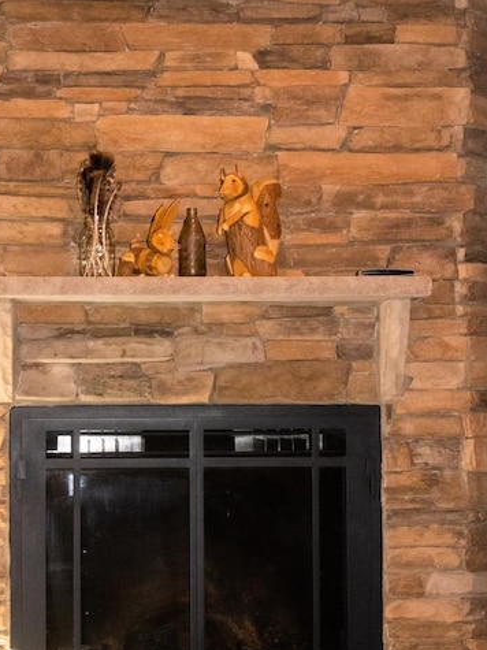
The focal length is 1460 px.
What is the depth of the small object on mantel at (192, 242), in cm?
421.1
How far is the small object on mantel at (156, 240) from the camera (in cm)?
420.3
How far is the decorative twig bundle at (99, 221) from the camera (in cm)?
422.3
